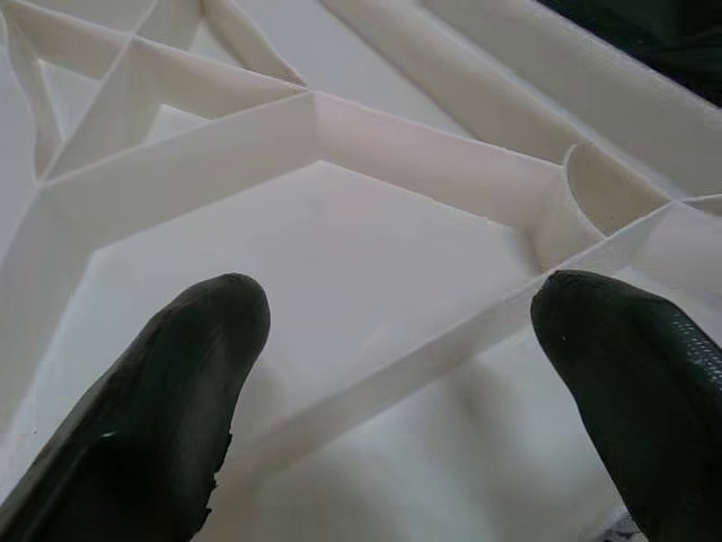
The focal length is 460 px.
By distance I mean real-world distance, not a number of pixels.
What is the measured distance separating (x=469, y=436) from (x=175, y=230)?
4.97 inches

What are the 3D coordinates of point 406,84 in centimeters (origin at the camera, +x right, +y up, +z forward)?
(2.1, 9.4, 23.0)

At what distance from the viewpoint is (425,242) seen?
0.170 meters

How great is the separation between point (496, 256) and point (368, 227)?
4.9 cm

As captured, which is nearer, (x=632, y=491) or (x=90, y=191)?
(x=632, y=491)

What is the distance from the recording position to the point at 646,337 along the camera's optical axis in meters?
0.067

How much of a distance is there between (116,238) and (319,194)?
78mm

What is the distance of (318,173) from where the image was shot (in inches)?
7.63

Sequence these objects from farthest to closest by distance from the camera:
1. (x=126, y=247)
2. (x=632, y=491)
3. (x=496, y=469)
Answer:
1. (x=126, y=247)
2. (x=496, y=469)
3. (x=632, y=491)

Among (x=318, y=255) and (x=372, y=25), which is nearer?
(x=318, y=255)

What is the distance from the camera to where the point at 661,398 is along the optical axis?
0.063 metres

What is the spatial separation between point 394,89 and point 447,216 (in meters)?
0.084

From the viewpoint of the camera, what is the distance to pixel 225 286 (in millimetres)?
90

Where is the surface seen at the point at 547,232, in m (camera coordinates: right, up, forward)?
(0.066, 0.014, 0.165)

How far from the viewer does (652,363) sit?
0.065 metres

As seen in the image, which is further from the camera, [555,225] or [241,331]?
[555,225]

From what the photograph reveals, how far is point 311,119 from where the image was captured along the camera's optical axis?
0.609 ft

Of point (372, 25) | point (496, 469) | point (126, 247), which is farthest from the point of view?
point (372, 25)

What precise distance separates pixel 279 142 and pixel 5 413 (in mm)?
127

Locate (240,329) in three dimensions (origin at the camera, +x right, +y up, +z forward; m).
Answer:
(-0.024, -0.011, 0.088)

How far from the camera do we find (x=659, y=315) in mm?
69

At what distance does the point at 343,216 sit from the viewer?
0.587 ft

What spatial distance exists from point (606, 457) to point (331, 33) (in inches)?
9.59
